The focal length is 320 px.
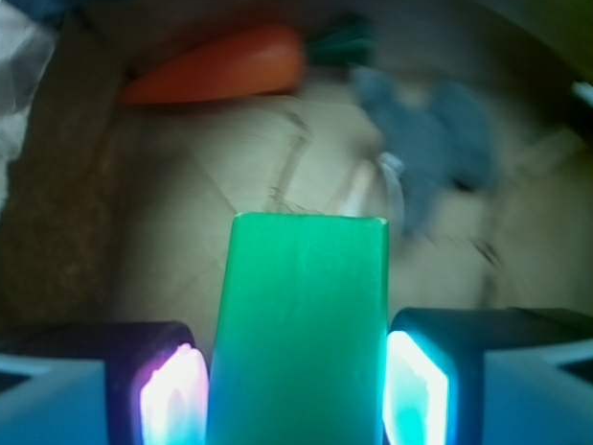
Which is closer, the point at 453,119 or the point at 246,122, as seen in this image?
the point at 453,119

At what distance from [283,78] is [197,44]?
0.045 m

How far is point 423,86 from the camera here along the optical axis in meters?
0.165

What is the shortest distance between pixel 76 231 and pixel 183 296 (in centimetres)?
6.5

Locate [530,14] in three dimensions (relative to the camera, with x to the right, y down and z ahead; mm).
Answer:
(92, -82, 116)

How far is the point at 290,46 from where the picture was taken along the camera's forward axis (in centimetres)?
15.3

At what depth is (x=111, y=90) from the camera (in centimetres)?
15.0

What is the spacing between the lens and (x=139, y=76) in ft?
0.527

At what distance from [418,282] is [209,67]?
5.89 inches

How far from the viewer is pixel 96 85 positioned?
5.56 inches

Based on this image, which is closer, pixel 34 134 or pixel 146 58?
pixel 34 134

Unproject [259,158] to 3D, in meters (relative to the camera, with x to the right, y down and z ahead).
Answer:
(-0.019, -0.033, 0.165)

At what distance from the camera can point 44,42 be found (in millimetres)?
66

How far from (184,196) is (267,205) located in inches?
1.76

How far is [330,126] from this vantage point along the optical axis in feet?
0.545

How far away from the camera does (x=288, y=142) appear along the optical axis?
6.53 inches

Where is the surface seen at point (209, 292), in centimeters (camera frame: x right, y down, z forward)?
(-4.4, 3.6, 15.8)

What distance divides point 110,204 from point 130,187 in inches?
0.58

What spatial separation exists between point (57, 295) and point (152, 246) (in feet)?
0.168

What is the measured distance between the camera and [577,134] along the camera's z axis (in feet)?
0.516
